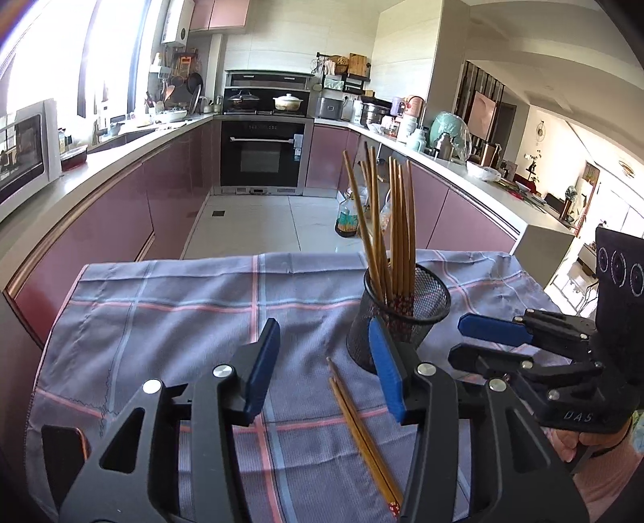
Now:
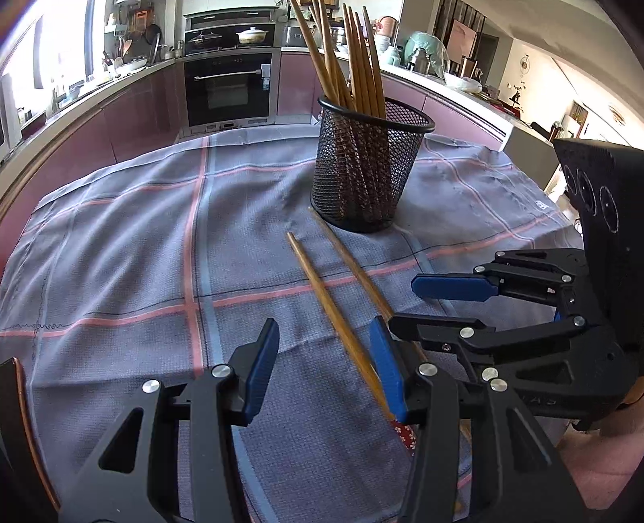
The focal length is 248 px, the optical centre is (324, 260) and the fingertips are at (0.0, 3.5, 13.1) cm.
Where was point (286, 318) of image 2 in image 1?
[327, 441]
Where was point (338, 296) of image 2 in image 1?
[362, 425]
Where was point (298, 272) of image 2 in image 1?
[336, 408]
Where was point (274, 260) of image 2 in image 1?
[319, 397]
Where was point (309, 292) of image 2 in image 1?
[343, 423]
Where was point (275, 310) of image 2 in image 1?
[319, 434]
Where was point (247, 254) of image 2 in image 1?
[299, 391]
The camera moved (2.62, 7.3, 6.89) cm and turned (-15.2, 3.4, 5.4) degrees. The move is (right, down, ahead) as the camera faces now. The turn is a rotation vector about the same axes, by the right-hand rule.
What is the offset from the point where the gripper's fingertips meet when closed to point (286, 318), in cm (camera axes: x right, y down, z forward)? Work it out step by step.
Match in image 1: (327, 441)
Lens distortion: too large to triangulate
Depth by eye ~ 14.3 cm
Right of the camera ~ -2.2 cm
Down from the camera ~ 3.5 cm
From the fingertips = (right, down, depth) - fingertips = (-2.2, 3.5, 14.3) - (0.0, 3.5, 13.1) = (-2.2, 0.0, 1.2) cm
Between the fingers? maybe
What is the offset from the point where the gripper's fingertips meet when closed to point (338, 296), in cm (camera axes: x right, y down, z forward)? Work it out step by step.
Match in image 1: (362, 425)
Lens distortion: too large to triangulate
Depth by eye ~ 15.8 cm
Right of the camera = (x - centre x) * depth / focal length = (338 - 324) * 15.8 / 248 = 0.9 cm
Down from the camera = (y - centre y) * depth / focal length = (296 - 260) * 15.8 / 248 = 2.3 cm
From the fingertips = (right, down, depth) - fingertips = (0.9, 2.3, 15.8) - (0.0, 3.5, 13.1) = (0.9, -1.2, 2.7) cm
Between the fingers? no
